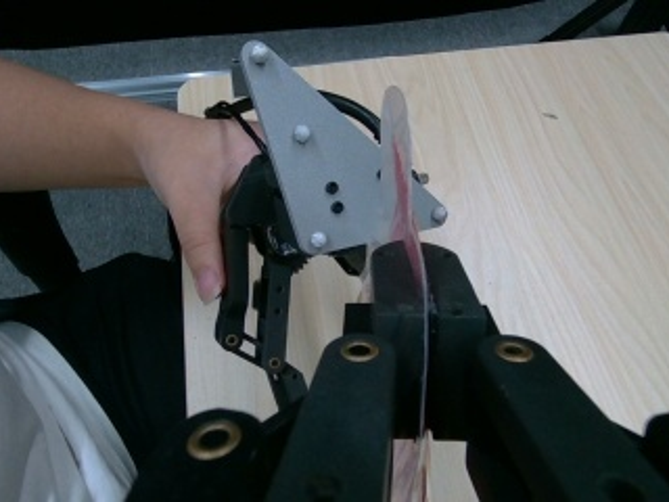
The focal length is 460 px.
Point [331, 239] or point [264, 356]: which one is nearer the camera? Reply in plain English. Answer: Looks like point [331, 239].
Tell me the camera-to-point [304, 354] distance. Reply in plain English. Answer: Roughly 353 mm.
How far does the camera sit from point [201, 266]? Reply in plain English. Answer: 213 mm.
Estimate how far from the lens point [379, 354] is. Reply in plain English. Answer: 69 mm.
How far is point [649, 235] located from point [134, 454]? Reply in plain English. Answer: The distance is about 492 mm.
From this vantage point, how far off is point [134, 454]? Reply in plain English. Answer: Approximately 392 mm.
